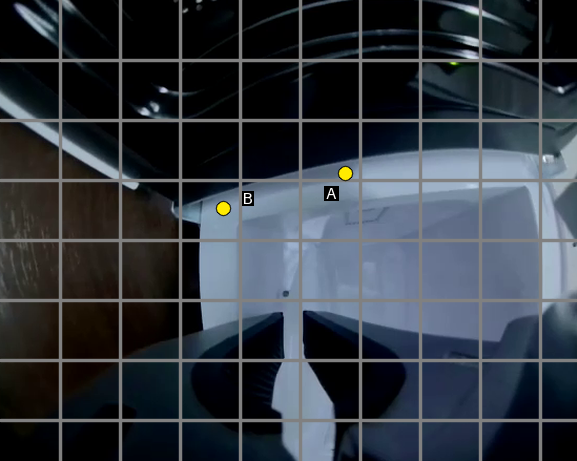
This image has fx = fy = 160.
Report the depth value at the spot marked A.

6.5 centimetres.

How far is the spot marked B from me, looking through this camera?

8.3 centimetres.

